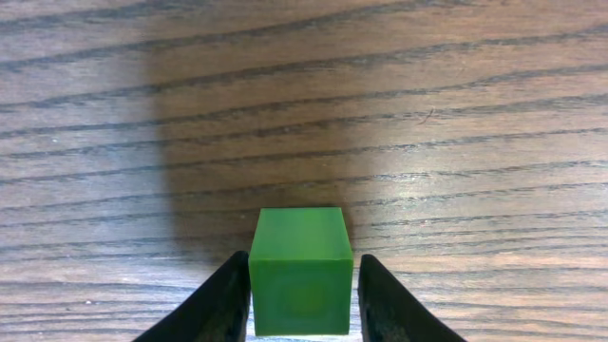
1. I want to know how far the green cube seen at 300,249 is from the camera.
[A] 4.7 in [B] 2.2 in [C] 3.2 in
[C] 3.2 in
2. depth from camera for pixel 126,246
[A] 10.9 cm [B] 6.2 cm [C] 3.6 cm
[A] 10.9 cm
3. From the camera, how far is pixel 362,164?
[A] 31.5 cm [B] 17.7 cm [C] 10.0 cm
[C] 10.0 cm
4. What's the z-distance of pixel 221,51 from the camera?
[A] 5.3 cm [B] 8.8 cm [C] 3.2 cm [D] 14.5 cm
[B] 8.8 cm
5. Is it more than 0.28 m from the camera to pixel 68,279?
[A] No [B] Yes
[A] No
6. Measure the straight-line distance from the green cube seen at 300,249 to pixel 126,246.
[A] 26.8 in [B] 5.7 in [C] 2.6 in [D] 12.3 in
[C] 2.6 in
